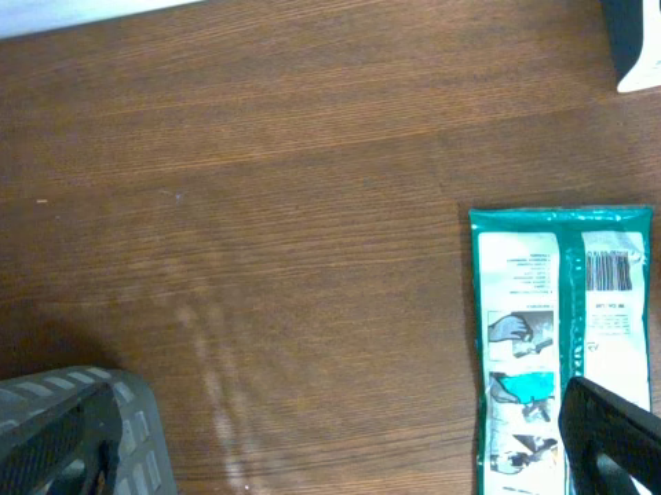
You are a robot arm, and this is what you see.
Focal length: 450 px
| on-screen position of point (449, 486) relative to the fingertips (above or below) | Below. |
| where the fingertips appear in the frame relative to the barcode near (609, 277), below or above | Below. |
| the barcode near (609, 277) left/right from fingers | 21 cm to the right. |
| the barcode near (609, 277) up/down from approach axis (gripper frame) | 10 cm down. |
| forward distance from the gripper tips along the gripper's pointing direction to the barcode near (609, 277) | 23 cm. |
